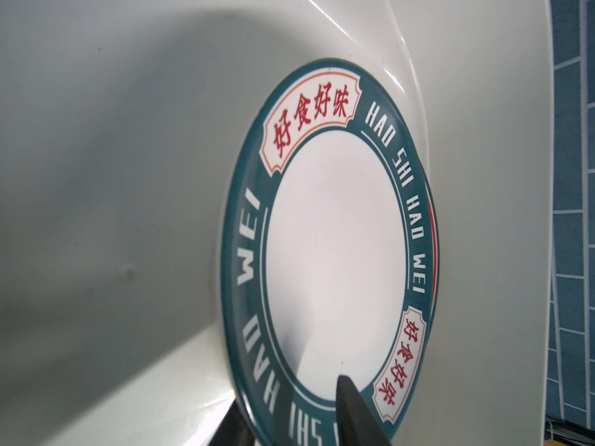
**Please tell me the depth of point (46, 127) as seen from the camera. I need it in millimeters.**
approx. 78mm

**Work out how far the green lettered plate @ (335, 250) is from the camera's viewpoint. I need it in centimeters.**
approx. 13.7cm

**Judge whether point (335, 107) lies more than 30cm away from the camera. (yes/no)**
no

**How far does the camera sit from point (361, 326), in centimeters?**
approx. 14.9cm

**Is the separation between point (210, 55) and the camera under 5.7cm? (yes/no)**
no

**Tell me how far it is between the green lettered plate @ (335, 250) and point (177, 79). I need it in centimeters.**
approx. 10.1cm

